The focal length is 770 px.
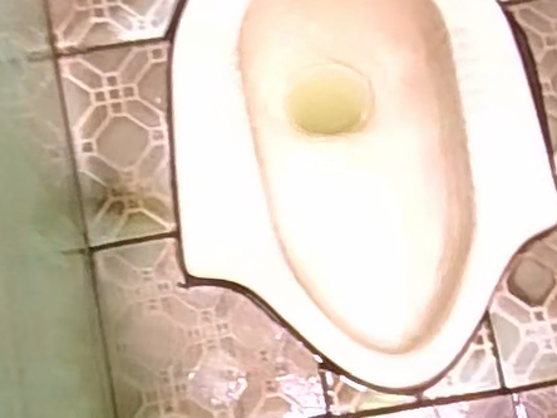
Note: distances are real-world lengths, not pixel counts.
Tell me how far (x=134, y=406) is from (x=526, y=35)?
1.905 ft

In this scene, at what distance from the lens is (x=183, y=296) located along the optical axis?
760 millimetres

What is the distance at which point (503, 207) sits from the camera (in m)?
0.81

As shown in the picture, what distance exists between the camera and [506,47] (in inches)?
33.59

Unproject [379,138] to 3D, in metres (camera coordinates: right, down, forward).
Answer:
(0.117, -0.080, 0.902)

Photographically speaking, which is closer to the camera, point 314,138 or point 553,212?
point 553,212

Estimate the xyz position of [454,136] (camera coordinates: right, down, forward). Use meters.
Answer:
(0.189, -0.077, 0.835)

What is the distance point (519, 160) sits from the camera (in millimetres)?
823

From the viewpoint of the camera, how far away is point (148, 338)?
74.8 cm

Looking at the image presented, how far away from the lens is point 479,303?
0.78 m

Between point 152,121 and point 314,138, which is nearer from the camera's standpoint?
point 152,121

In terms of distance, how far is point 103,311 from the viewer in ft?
2.47

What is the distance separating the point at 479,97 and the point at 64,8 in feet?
1.46

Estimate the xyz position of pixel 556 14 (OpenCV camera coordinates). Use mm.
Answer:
(313, -218, 886)

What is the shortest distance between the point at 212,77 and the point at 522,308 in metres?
0.40

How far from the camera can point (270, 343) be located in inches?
29.69

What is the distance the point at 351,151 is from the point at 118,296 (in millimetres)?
326

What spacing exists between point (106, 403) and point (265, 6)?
465 mm

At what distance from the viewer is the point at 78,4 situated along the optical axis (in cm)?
82.4

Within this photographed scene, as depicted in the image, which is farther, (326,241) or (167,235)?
(326,241)

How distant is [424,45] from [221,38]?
23.0 centimetres
